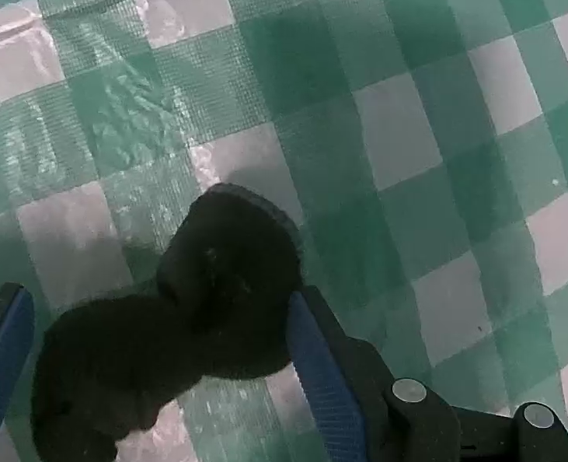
In this photo, of pixel x=54, y=50 and pixel x=453, y=110, the more distant one is pixel x=453, y=110.
As the crow flies, the green-and-white checked tablecloth @ x=527, y=105 to pixel x=453, y=110 is 4.2 centimeters.
The z-distance from the camera to the green-and-white checked tablecloth @ x=527, y=105 is 18.3 centimeters.
The segment joining pixel x=454, y=103 and pixel x=73, y=344 has a length of 15.7 centimeters.
Comparing pixel x=73, y=344 with pixel x=454, y=103, the object at greater depth is pixel x=454, y=103.
In this image, the depth of pixel x=382, y=177 is roughly 16.8 centimeters.
The z-distance from the camera to pixel x=116, y=111 is 14.3 centimeters.
From the lens, pixel x=221, y=222 is about 12.2 centimeters away.
